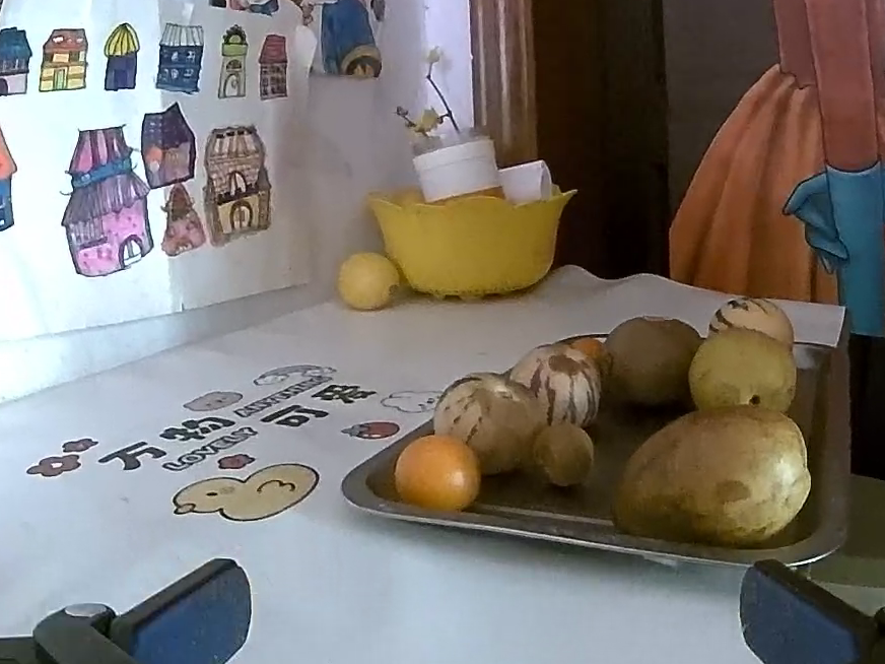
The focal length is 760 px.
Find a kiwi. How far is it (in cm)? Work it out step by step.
Pixel: (650, 359)
Endpoints: (653, 317), (653, 407)
Apparent span = 407 - 317 = 90 px
Actual span ≈ 5.1 cm
Distance from the camera = focal length * actual span / apparent span = 760 * 5.1 / 90 = 43.1 cm
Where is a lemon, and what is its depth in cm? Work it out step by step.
Pixel: (370, 279)
Endpoints: (336, 281), (402, 281)
Apparent span = 402 - 336 = 66 px
Actual span ≈ 6.4 cm
Distance from the camera = focal length * actual span / apparent span = 760 * 6.4 / 66 = 73.7 cm
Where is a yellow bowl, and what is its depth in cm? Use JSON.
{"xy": [468, 248], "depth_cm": 70.1}
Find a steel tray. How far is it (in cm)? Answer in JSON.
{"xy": [376, 491], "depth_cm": 31.9}
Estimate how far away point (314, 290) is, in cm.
73.4
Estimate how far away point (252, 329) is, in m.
0.658
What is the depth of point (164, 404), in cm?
46.4
